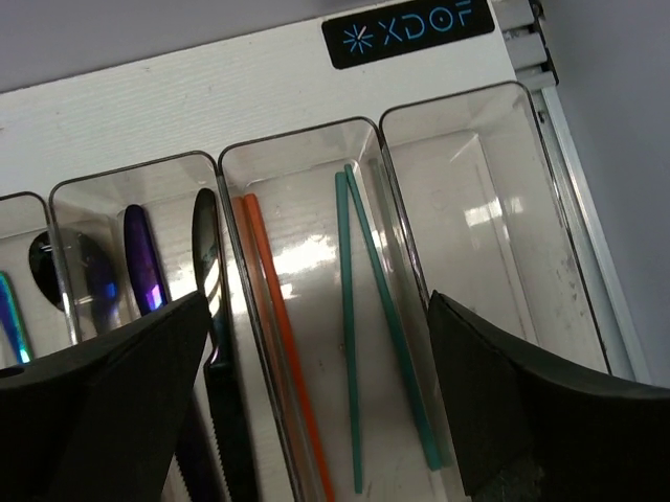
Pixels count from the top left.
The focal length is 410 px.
In this picture, how far from the camera is the spot at (433, 143)?
about 25.8 centimeters
How far away does the spot at (506, 130) sit from the point where this was shot?
about 23.2 centimeters
Distance, the spot at (250, 60) to the spot at (506, 130)?
about 16.1 centimeters
Report the point-to-point distance between the spot at (567, 130) and the spot at (433, 143).
about 11.0 centimeters
Is the spot at (316, 219) or is the spot at (567, 130) the farther one from the camera?
the spot at (567, 130)
